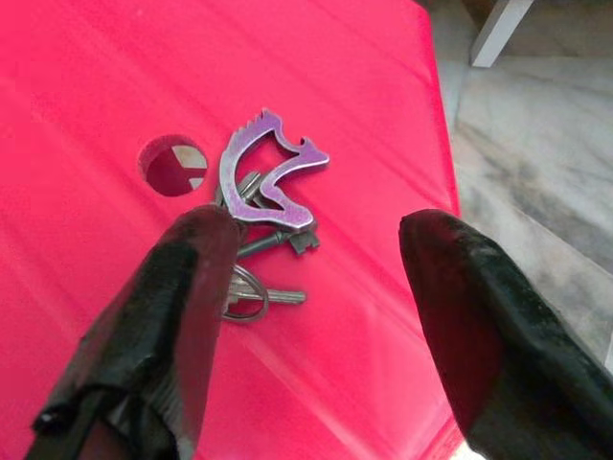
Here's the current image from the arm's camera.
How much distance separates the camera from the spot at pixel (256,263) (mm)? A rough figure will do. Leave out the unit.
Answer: 144
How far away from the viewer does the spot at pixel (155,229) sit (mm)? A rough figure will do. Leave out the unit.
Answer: 147
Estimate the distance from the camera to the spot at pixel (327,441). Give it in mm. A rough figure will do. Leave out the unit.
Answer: 122
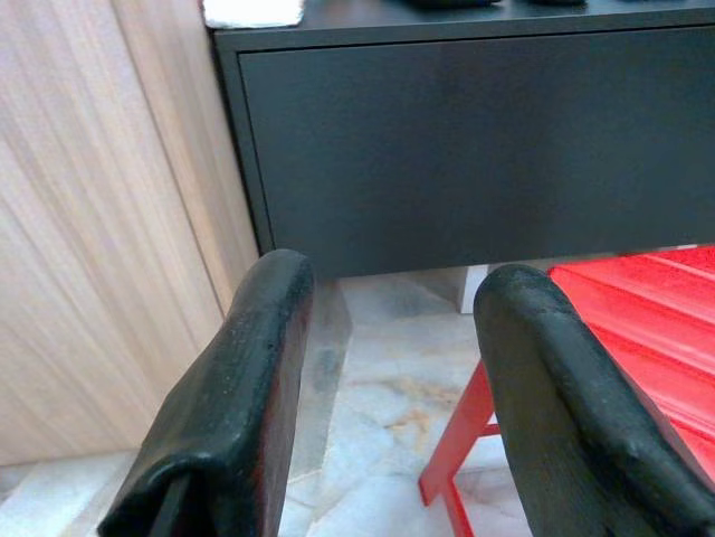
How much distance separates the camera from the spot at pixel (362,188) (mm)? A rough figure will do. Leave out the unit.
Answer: 587
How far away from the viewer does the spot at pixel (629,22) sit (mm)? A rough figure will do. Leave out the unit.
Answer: 494
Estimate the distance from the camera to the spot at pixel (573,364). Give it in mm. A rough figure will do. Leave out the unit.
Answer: 66
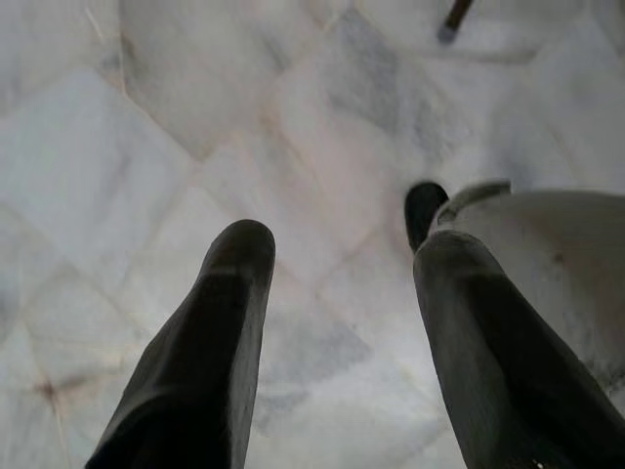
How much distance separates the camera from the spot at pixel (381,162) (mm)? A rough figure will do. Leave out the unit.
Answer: 608
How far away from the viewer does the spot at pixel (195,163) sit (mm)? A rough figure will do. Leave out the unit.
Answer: 636
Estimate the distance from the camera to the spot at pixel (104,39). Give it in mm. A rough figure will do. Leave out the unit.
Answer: 630
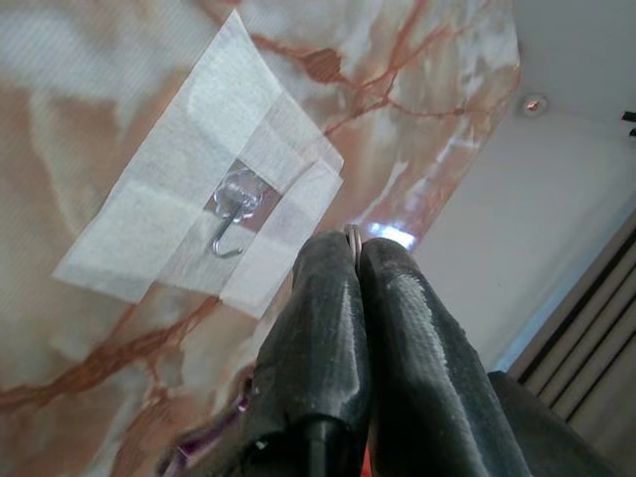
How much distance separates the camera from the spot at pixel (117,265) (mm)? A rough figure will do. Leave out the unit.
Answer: 148
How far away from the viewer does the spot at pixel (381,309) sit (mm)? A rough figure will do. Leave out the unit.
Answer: 66
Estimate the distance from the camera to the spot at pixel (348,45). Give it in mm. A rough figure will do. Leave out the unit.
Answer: 191
